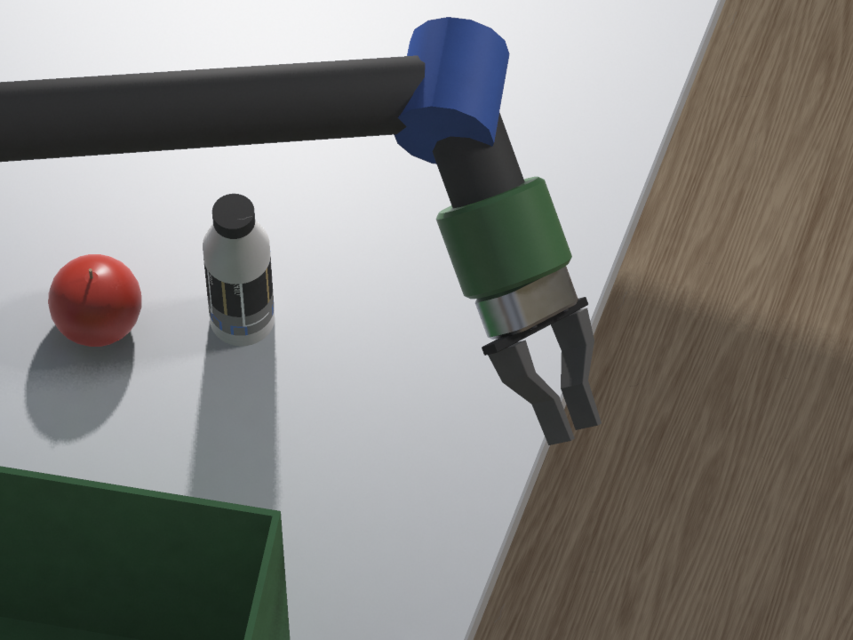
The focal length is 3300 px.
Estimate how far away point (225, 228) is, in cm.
231.5
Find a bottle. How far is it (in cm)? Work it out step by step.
Location: (238, 273)
Edges: (205, 272), (271, 267)
Apparent size = √((271 - 205)² + (272 - 267)²) = 66 px
True size ≈ 4.7 cm
Distance from the camera = focal length · true size / apparent size = 3300 · 4.7 / 66 = 235.0 cm
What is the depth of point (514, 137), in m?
2.529
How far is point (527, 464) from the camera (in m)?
2.380
